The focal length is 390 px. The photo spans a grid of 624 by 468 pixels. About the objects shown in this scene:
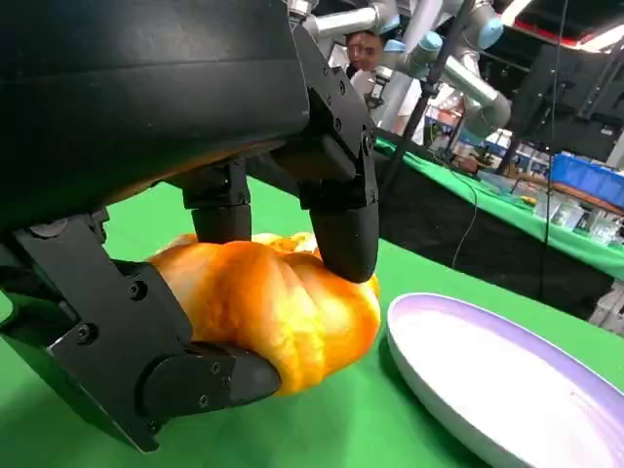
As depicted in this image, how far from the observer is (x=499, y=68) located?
5.089m

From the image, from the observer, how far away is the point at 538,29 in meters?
4.911

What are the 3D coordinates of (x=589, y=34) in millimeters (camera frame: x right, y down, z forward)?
(3293, -2443, 4592)

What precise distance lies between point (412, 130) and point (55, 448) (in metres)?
0.859

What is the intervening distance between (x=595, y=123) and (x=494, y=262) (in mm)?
1611

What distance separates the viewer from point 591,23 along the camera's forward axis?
175.49 inches

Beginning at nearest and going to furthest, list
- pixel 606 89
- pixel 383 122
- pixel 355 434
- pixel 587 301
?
pixel 355 434 < pixel 587 301 < pixel 383 122 < pixel 606 89

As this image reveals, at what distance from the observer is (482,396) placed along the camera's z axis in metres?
0.253

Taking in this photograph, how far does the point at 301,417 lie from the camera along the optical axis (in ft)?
0.595

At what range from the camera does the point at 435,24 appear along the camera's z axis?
1541 mm

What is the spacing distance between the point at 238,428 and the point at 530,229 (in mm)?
929

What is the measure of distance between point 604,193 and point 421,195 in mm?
466

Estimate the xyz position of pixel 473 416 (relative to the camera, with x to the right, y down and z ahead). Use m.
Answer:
(0.093, 0.109, 0.227)

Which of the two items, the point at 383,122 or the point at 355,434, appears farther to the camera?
the point at 383,122

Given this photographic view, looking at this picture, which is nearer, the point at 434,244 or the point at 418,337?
the point at 418,337

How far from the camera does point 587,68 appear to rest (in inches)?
79.42

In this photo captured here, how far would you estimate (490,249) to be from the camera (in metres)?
0.936
